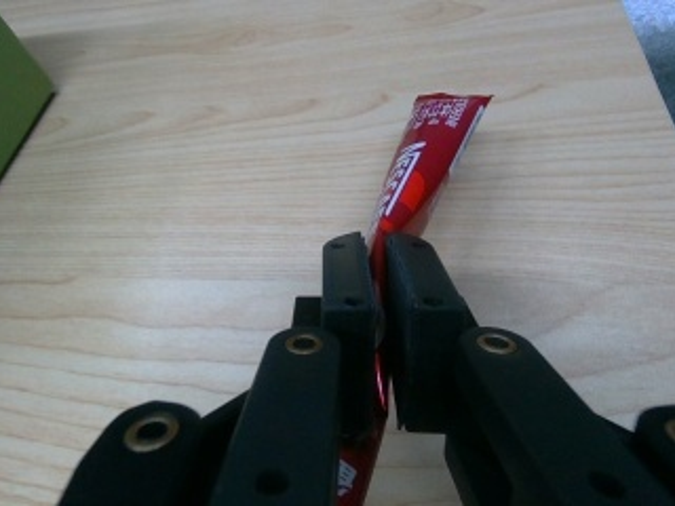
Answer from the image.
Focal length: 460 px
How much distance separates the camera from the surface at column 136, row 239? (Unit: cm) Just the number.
18.3
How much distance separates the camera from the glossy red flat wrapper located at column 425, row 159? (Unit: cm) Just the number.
12.1
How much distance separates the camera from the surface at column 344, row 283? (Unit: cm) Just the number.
8.5
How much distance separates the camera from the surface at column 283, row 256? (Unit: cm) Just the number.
16.7
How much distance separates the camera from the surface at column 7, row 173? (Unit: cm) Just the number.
22.0
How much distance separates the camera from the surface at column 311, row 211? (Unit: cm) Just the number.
17.6
